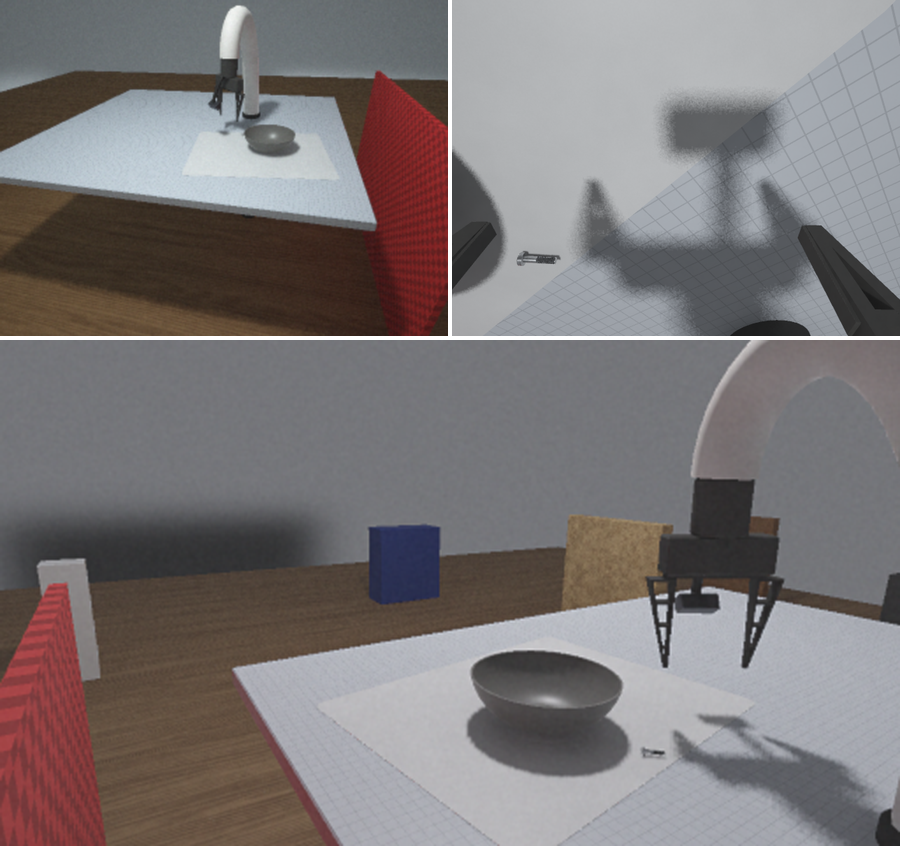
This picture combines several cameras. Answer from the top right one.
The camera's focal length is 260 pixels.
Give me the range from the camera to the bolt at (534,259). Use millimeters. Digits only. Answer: 187
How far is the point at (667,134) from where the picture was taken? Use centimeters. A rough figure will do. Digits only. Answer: 14
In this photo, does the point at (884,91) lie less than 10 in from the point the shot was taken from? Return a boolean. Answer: true
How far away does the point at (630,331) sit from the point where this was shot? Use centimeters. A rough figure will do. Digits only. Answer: 26
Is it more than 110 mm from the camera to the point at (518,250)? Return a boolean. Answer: true
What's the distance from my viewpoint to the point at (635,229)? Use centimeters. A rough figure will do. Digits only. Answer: 18
